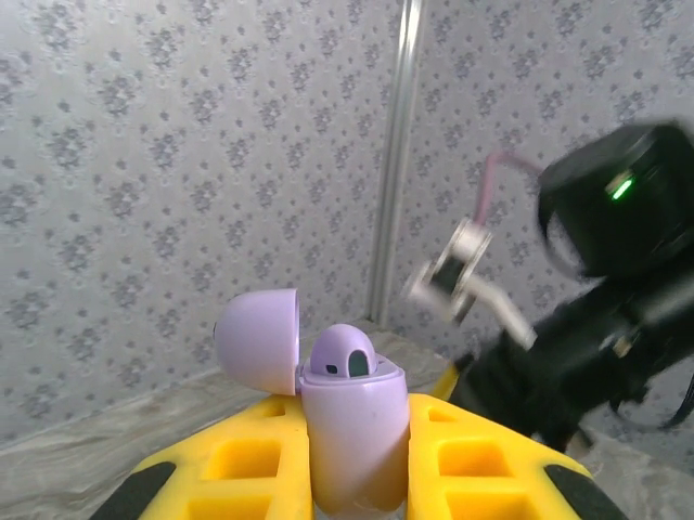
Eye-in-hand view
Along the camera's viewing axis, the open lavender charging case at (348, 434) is 0.070 m out.
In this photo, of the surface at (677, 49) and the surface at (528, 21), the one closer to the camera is the surface at (677, 49).
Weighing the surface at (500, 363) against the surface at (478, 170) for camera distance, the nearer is the surface at (500, 363).
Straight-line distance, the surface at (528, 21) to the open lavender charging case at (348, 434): 0.832 m.
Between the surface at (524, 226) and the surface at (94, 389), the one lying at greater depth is the surface at (524, 226).
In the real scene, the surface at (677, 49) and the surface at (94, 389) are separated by 0.950 m, point to point.
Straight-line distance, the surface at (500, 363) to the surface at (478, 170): 0.653 m.
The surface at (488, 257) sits 0.823 m from the camera.
